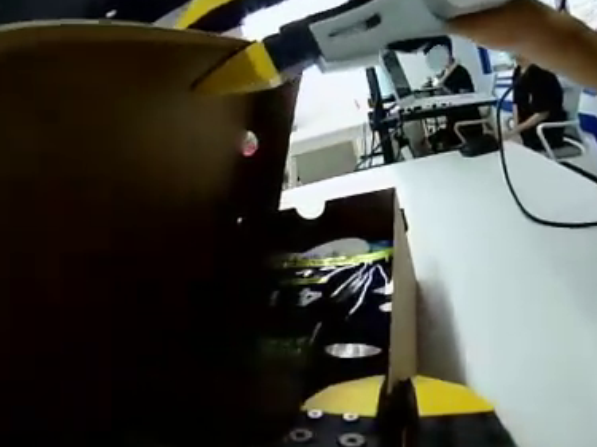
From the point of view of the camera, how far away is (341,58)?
0.471 ft

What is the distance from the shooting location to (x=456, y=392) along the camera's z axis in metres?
0.090

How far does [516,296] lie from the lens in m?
0.216

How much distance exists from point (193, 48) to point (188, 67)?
0.011m

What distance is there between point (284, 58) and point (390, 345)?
5.31 inches

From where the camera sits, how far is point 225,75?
148 millimetres

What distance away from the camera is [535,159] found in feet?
1.579

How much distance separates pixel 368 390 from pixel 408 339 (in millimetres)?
78

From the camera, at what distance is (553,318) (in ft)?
0.584

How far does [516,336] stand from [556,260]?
10.7cm

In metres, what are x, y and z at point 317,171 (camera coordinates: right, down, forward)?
(0.142, -0.405, 2.591)

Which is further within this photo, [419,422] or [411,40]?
[411,40]

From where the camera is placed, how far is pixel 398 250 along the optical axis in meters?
0.198

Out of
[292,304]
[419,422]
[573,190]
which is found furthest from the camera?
[573,190]

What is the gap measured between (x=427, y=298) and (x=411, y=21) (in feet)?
0.702

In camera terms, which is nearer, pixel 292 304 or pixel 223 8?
pixel 223 8

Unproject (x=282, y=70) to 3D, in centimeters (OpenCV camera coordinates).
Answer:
(-1.1, -7.0, 14.6)

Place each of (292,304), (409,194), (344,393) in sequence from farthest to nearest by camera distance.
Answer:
(409,194)
(292,304)
(344,393)

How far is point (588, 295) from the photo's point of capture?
178 millimetres

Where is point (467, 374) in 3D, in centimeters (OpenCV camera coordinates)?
(10.0, 9.6, 17.4)

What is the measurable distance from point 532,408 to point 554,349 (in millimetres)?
50

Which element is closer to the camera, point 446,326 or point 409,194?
point 446,326

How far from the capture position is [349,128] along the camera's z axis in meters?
2.203
